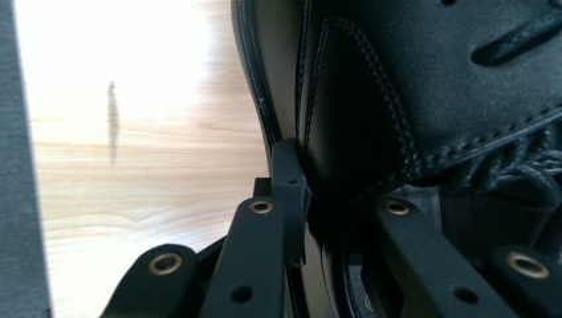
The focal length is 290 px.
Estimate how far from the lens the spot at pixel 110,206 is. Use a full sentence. The distance from the camera to the spot at pixel 110,206 is 31.3 cm.
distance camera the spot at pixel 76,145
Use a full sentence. From the viewpoint of this photo, the spot at pixel 76,145 is 29.3 cm away.
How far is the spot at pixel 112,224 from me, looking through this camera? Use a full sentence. The spot at pixel 112,224 is at a depth of 31.6 cm.
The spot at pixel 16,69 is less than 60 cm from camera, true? No.
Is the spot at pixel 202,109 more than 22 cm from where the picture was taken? Yes.
